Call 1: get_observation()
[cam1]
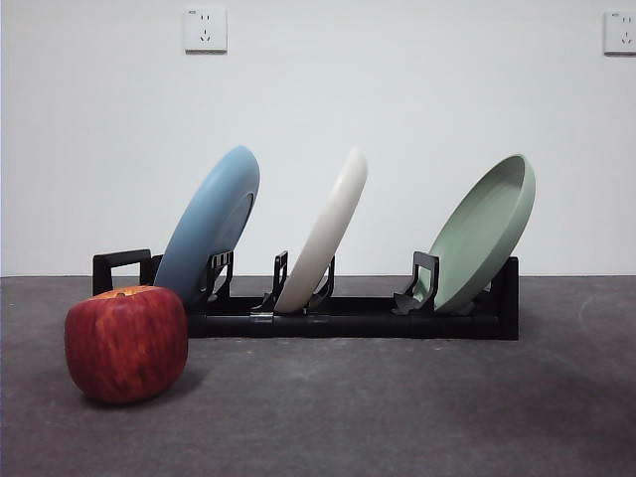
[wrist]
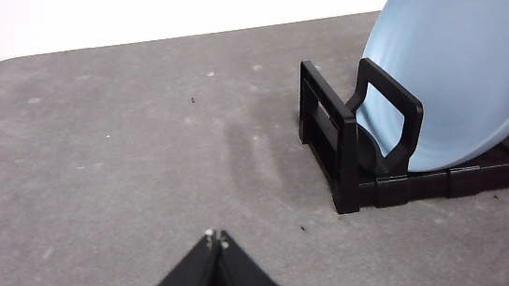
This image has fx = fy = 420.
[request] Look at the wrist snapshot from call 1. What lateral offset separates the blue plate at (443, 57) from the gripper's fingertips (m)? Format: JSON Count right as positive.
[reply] {"right_m": 0.185}
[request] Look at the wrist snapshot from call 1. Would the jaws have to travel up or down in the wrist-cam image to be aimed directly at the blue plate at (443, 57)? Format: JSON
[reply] {"estimate": "up"}
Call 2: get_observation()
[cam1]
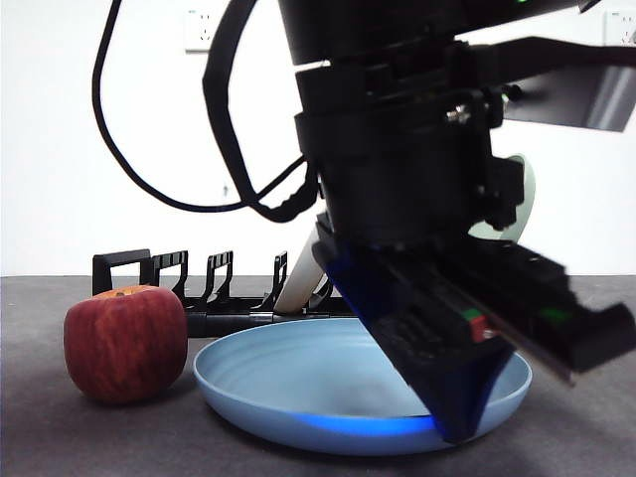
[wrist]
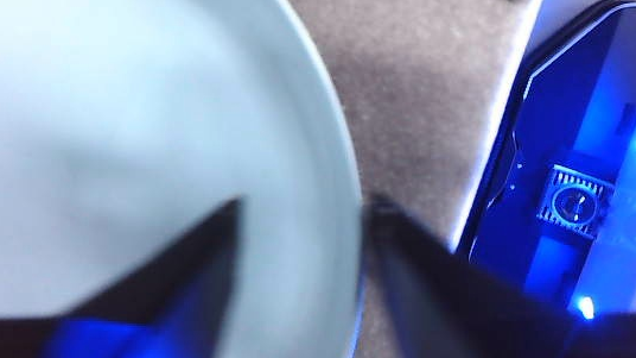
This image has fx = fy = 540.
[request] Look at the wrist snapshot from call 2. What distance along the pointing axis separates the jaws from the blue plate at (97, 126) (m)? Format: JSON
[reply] {"estimate_m": 0.038}
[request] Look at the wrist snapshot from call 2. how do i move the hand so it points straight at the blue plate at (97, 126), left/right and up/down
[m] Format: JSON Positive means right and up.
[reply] {"right_m": -0.064, "up_m": 0.007}
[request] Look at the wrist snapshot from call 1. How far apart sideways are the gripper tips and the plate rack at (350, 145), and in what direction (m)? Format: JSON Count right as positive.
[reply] {"right_m": 0.091}
